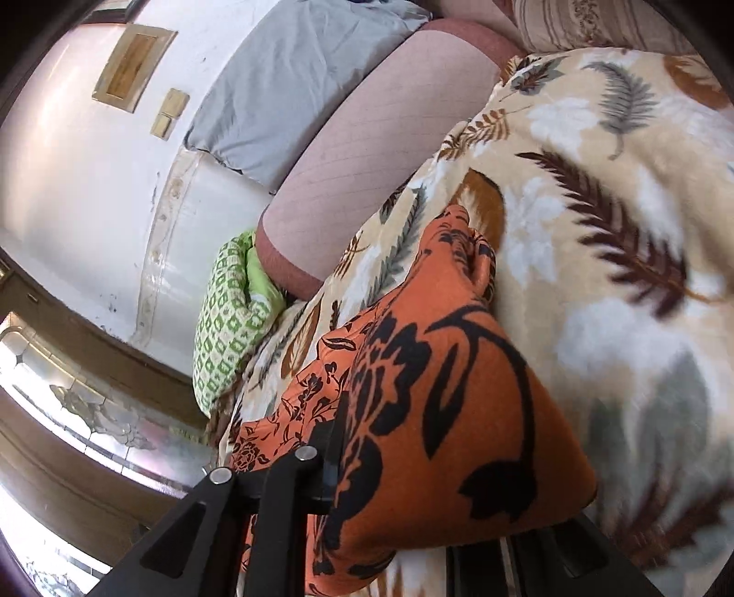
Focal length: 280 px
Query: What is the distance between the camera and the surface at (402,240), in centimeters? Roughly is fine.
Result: 37 cm
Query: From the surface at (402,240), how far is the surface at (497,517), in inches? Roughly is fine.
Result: 14 in
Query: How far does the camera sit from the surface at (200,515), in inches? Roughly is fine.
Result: 2 in
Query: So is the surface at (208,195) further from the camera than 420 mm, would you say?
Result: Yes
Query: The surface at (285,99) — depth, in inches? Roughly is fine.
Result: 19 in
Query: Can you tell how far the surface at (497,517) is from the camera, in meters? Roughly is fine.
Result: 0.04 m
